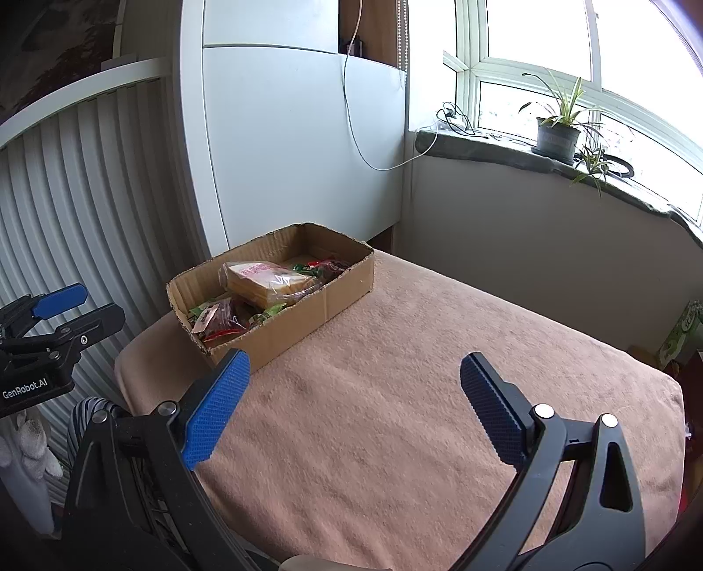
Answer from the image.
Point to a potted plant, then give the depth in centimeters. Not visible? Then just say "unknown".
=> column 556, row 131, 50.4 cm
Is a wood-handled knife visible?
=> no
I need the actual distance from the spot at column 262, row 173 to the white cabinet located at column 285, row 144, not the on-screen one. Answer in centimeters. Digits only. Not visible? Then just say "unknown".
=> 7.4
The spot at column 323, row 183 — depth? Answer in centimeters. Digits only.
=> 56.8
